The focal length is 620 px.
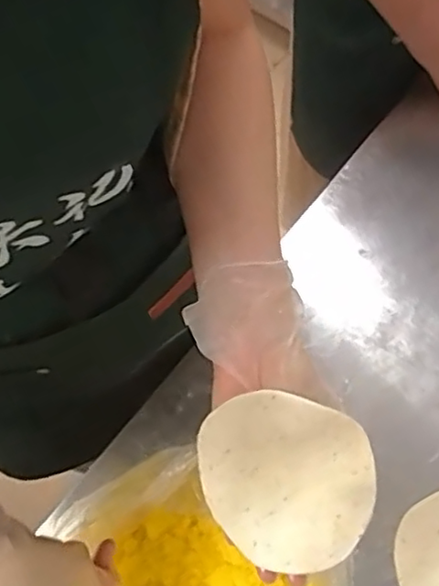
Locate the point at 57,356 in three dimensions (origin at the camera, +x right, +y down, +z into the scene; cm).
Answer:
(-12.2, 5.0, 50.2)

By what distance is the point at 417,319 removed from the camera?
0.576m

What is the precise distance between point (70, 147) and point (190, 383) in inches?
12.82

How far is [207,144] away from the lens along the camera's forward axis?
15.70 inches

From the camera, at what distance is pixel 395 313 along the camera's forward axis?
0.582 metres

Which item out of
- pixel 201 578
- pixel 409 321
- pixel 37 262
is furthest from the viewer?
pixel 409 321

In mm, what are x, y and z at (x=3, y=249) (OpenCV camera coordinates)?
(-108, -22, 339)

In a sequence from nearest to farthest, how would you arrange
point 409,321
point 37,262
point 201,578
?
point 37,262, point 201,578, point 409,321

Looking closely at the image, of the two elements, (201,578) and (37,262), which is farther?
(201,578)

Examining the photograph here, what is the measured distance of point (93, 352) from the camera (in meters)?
0.515

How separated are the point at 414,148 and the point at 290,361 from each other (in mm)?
372

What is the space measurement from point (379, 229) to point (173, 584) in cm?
37.7

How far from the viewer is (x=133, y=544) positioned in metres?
0.491

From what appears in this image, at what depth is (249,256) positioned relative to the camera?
39.1cm

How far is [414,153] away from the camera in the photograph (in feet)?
2.139

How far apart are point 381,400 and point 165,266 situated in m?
0.232

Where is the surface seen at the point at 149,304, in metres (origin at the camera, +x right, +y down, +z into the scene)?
(-0.053, 0.010, 0.510)

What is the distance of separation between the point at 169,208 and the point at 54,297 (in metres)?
0.099

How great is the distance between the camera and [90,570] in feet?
1.420

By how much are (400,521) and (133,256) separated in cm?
31.2

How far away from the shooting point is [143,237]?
1.479ft

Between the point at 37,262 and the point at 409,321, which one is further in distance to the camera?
the point at 409,321
